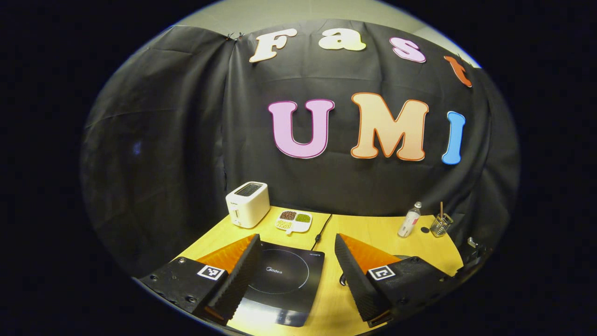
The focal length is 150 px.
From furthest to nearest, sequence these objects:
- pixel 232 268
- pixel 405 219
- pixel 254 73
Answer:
pixel 254 73 → pixel 405 219 → pixel 232 268

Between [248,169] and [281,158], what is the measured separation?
205mm

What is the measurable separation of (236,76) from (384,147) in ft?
2.710

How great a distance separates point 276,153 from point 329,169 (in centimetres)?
24.8

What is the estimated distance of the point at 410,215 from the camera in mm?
428

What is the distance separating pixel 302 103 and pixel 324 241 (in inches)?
24.66

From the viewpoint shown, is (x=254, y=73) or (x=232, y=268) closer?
(x=232, y=268)

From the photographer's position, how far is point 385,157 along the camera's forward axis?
0.524 metres

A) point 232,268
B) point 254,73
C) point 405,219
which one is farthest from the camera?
point 254,73

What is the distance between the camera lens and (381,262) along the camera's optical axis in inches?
3.15

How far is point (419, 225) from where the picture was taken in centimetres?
46.3

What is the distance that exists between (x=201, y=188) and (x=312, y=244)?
0.589 m

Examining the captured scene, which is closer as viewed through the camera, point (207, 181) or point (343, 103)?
point (343, 103)

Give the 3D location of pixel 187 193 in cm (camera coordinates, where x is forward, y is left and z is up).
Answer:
(52.0, 51.0, -11.3)

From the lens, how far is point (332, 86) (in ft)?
1.611

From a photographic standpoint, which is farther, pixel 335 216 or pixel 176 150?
pixel 335 216

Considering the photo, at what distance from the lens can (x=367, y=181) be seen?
580 millimetres

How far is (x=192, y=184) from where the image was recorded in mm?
558

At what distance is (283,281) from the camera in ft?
0.946

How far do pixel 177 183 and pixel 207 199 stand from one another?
8.74 inches

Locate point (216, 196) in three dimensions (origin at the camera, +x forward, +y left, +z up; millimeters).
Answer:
(716, 464, -159)

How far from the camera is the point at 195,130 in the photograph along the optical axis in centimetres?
54.4

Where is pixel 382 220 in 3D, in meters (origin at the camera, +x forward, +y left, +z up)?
(0.574, -0.374, -0.253)
